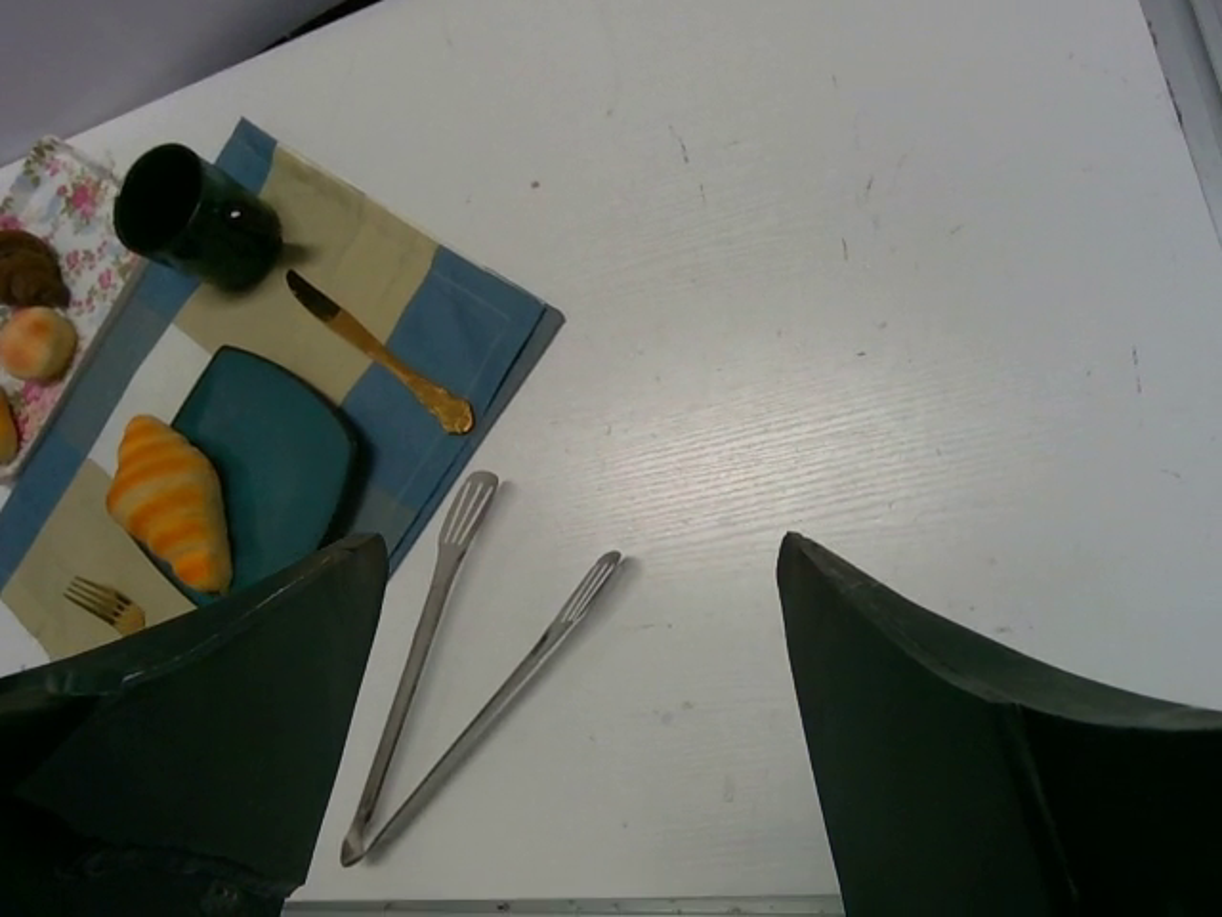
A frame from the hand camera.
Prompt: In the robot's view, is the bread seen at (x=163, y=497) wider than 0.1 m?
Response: no

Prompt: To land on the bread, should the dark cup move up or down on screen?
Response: down

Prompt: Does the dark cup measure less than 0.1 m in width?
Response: yes

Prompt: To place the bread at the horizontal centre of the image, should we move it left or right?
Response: right

